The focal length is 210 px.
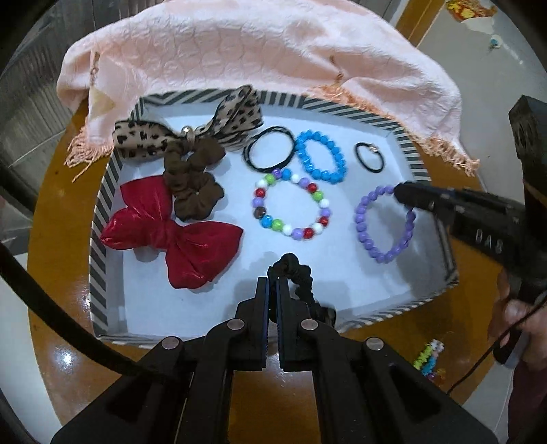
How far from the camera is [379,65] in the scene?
220mm

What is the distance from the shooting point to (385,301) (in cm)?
17.2

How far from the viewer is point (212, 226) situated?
0.489 ft

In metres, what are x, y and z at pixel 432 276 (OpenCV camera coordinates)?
(0.188, 0.056, 0.192)

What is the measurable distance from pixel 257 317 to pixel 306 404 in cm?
12.1

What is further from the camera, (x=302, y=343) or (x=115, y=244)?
(x=115, y=244)

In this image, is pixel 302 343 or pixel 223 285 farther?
pixel 223 285

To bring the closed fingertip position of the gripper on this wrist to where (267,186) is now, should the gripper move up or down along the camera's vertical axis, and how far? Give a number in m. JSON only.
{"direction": "up", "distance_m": 0.073}

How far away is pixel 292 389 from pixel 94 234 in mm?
190

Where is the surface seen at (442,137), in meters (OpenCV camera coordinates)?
(0.340, -0.186, 0.291)

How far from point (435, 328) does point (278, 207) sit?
0.231 m

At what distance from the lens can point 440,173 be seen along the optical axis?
27.6 centimetres

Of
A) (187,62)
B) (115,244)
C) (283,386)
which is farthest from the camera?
(187,62)

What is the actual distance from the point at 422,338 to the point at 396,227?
131 mm

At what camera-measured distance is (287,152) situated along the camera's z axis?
8.05 inches

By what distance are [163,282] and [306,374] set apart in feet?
0.442

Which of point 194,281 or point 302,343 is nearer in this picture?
point 302,343

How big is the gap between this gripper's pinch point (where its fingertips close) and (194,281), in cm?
5.2

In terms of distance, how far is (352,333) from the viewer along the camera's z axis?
157mm

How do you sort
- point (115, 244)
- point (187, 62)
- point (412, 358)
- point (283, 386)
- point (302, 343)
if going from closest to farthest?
point (302, 343), point (115, 244), point (283, 386), point (412, 358), point (187, 62)

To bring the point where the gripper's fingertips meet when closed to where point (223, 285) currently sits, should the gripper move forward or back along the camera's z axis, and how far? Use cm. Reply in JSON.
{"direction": "forward", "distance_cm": 2.0}

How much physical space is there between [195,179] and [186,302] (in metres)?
0.096

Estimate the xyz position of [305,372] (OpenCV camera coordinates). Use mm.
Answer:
(26, 116, 140)

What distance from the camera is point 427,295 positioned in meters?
0.170

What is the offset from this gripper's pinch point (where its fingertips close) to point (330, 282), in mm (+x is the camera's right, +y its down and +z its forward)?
(48, 10, 38)

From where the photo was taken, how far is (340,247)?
0.181 meters

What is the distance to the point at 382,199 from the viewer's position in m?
0.213
